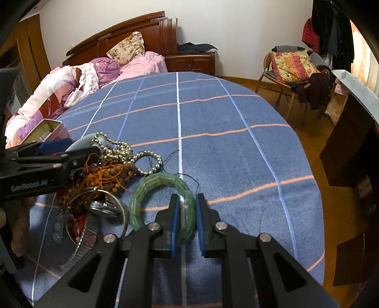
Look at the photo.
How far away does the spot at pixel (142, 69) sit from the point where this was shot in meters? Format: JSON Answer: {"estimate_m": 1.016}
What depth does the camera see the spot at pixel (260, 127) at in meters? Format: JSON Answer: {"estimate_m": 0.171}
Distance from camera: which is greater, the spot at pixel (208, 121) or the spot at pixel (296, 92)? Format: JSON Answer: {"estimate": "spot at pixel (296, 92)"}
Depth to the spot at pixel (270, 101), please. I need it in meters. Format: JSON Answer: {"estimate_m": 1.310}
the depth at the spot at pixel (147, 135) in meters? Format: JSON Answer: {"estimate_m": 0.191}
